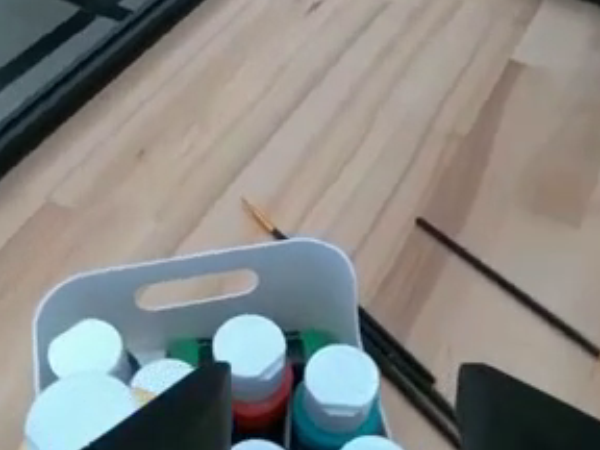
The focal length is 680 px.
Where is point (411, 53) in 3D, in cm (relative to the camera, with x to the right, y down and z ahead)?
(8.7, -13.4, 54.4)

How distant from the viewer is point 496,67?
537 millimetres

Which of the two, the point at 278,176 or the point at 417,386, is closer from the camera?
the point at 417,386

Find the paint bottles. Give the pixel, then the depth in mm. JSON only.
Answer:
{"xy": [338, 390], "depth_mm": 233}

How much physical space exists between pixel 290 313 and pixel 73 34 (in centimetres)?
188.3

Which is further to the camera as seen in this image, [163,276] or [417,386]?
[417,386]

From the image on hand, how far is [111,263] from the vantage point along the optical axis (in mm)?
394

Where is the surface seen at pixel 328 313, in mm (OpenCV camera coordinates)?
(13, 42, 319)

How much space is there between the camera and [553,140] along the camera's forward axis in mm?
484

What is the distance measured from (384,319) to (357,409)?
0.15 m

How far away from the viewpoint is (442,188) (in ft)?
1.47

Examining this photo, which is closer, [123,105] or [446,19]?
[123,105]

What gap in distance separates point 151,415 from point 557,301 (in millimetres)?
352

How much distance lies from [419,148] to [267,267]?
20.2 centimetres

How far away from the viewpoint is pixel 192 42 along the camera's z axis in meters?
0.54

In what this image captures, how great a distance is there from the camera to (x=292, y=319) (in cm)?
32.8

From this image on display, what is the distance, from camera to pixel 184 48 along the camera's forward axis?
535 mm

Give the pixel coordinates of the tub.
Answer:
(201, 286)

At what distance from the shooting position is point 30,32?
1.99 metres
